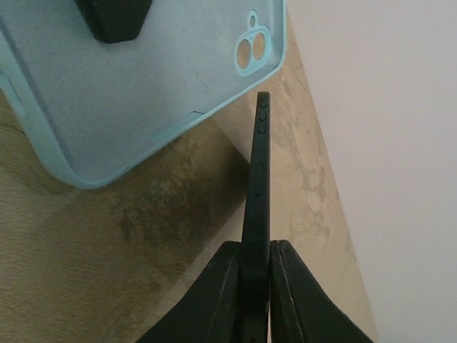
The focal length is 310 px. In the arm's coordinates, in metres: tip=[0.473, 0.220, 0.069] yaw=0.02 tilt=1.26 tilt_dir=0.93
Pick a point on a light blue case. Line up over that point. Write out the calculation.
Light blue case: at (97, 106)
Where the gripper would land: (128, 261)
Gap right in the picture ≈ -0.033 m
Gap up in the picture ≈ 0.049 m
Picture right, in the arm's axes = (cos(yaw), sin(yaw)) = (cos(0.02), sin(0.02)) = (1.000, 0.020)
Picture up, in the arm's axes = (-sin(yaw), cos(yaw)) = (-0.020, 1.000)
Move = gap right * picture right + gap up * picture up = -0.033 * (1.000, 0.020) + 0.049 * (-0.020, 1.000) = (-0.034, 0.048) m
Goal = tip + move = (0.473, 0.220) + (-0.034, 0.048) = (0.439, 0.268) m
Length of the move = sqrt((-0.034)^2 + 0.048^2) = 0.059 m
Lined up to begin with (within 0.02 m)? 0.059 >= 0.02, so no
